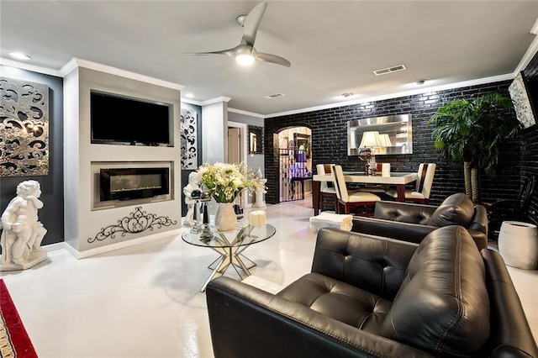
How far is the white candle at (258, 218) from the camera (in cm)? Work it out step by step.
Endpoints: (248, 218), (266, 218)
True size ≈ 17.7 cm
Size in the image = 266 - 248 = 18 px
Focal length ≈ 280 px
Distance from the camera = focal length · true size / size in the image = 280 · 17.7 / 18 = 275.3 cm
